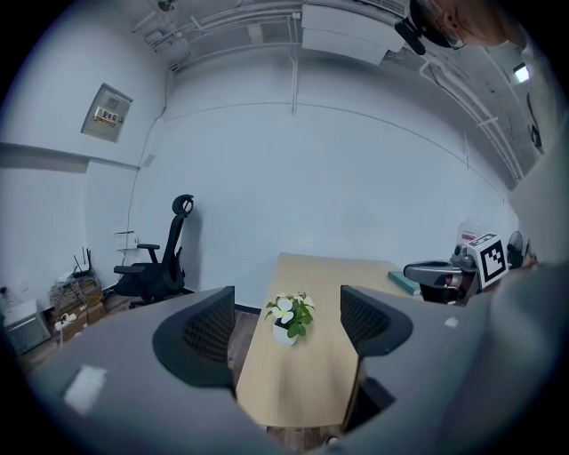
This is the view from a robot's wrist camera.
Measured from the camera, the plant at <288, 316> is 10 in away.
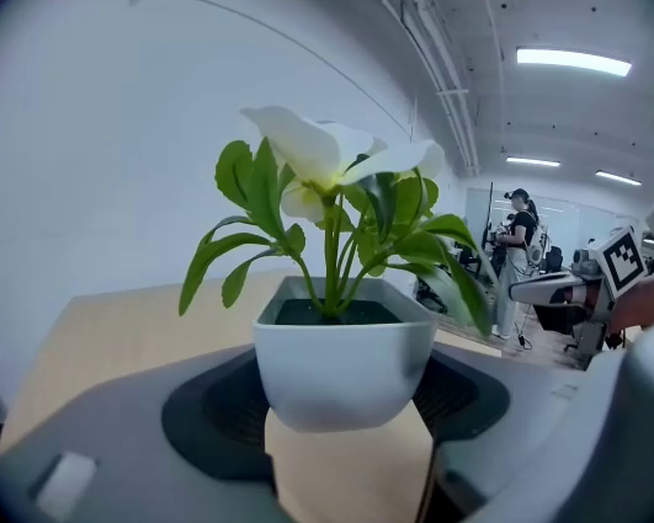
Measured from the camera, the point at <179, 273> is 26 in away.
